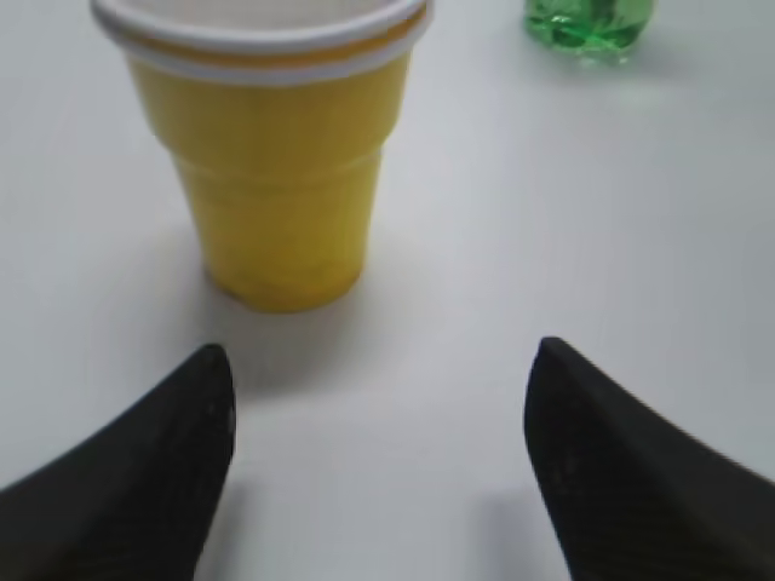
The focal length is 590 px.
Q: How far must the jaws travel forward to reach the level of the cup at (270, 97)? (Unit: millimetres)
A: 10
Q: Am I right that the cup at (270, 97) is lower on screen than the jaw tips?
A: no
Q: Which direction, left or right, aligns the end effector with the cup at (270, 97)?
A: left
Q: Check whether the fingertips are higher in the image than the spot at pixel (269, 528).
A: yes
